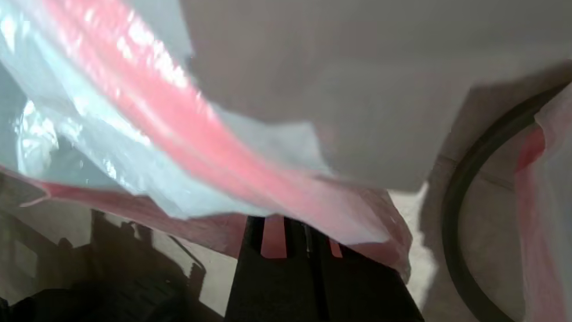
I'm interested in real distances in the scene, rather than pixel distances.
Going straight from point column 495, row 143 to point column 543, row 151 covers 5 cm.
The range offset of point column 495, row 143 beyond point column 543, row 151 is 5 cm.
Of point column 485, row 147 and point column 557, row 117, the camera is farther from point column 485, row 147.
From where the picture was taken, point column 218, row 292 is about 49 cm away.
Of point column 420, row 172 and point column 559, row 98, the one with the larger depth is point column 420, row 172.
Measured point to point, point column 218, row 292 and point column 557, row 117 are 41 cm apart.
